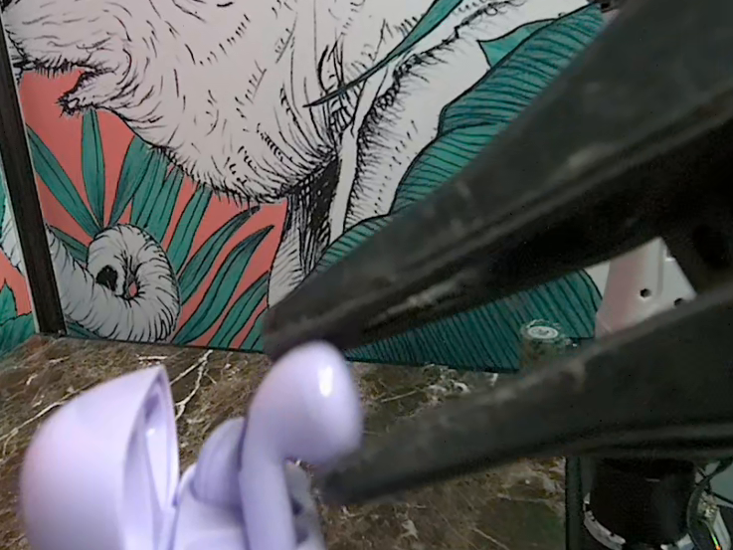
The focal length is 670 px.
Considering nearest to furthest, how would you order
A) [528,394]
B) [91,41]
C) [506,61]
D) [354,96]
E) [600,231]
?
[528,394]
[600,231]
[506,61]
[354,96]
[91,41]

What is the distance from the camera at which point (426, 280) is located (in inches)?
3.30

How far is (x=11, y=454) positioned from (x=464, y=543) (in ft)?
1.500

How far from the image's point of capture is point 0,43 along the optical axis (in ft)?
2.913

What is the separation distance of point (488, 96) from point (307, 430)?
718mm

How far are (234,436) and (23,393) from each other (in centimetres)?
79.0

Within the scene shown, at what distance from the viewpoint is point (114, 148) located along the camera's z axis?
0.894 metres

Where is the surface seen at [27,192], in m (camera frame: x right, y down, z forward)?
(-0.514, -0.118, 0.942)

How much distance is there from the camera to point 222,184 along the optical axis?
34.16 inches

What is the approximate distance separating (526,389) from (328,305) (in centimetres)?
2.5

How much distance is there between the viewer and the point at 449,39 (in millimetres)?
750

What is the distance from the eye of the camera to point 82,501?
6.6 centimetres

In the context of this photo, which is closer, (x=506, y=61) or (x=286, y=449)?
(x=286, y=449)

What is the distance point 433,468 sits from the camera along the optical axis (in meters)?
0.078

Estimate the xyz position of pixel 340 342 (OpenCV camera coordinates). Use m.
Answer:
(-0.004, 0.009, 0.094)

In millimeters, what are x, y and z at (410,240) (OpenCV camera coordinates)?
(4, -4, 82)

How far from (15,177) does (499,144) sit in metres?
1.018

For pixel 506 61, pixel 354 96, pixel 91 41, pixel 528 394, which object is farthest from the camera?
pixel 91 41

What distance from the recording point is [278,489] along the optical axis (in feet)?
0.266

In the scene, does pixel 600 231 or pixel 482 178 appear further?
pixel 600 231

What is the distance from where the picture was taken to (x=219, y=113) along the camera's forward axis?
0.840 metres

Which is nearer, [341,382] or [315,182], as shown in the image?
[341,382]

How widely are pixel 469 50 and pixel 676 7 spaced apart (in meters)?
0.705
